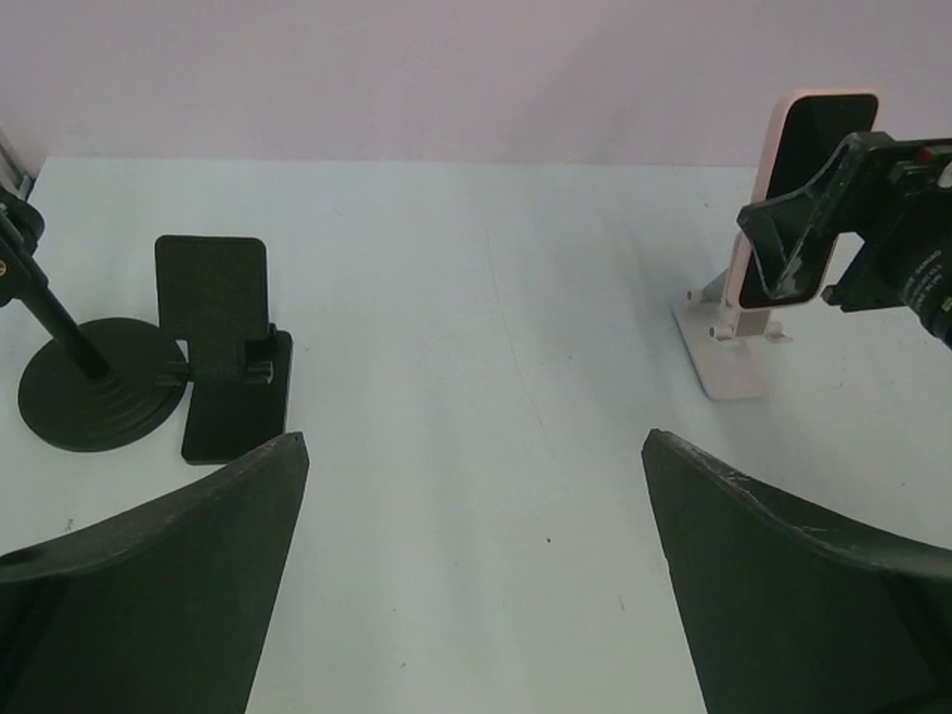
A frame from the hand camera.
**Does a rightward nudge carry the phone toward the centre or away from the centre of the image?**
away from the centre

**If the camera had to face away from the phone, which way would it rotate, left or right?**
left

